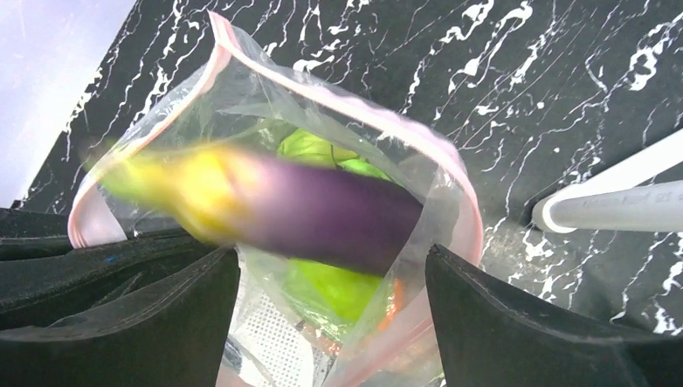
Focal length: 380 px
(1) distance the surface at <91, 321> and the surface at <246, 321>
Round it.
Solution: 30 cm.
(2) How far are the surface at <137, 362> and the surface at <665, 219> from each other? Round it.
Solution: 23 cm.
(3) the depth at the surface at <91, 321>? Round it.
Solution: 7 cm.
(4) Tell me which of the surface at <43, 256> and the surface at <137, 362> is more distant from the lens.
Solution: The surface at <43, 256>.
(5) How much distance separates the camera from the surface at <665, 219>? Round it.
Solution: 19 cm.
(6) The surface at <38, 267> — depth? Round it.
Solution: 11 cm.
